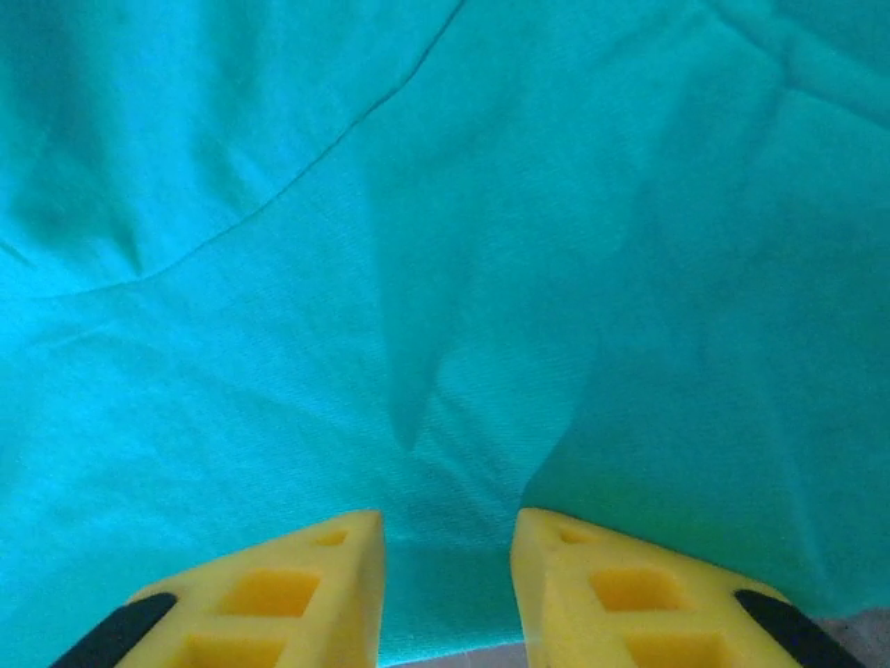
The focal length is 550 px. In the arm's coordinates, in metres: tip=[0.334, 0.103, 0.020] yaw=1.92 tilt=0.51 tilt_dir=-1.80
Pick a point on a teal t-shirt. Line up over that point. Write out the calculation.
Teal t-shirt: at (417, 209)
Spot straight below the gripper: (459, 526)
Error right in the image ~ -0.009 m
Error up in the image ~ 0.055 m
Image right, in the arm's axes = (cos(yaw), sin(yaw)) = (cos(1.92), sin(1.92)) = (-0.342, 0.940)
Image up, in the arm's axes = (-sin(yaw), cos(yaw)) = (-0.940, -0.342)
Move = error right * image right + error up * image up = -0.009 * (-0.342, 0.940) + 0.055 * (-0.940, -0.342) = (-0.049, -0.027) m
Goal = tip + move = (0.334, 0.103) + (-0.049, -0.027) = (0.285, 0.076) m
Length of the move = sqrt((-0.049)**2 + (-0.027)**2) = 0.056 m
Lined up before the move (within 0.02 m)? 0.056 >= 0.02, so no
